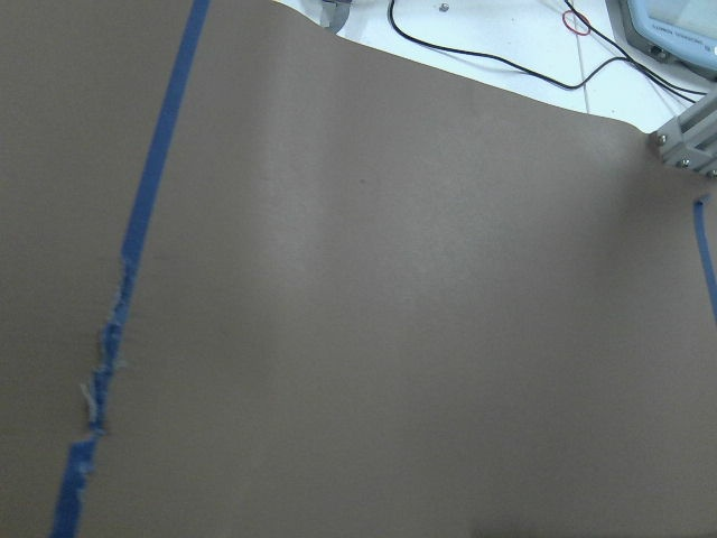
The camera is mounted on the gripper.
camera range gap pixel x=566, y=172 over pixel x=621, y=513: 3.7 inches
camera range gap pixel x=671, y=261 over pixel x=238, y=421: 5.3 inches
camera range gap pixel x=593, y=286 over pixel x=243, y=343: 3.4 inches
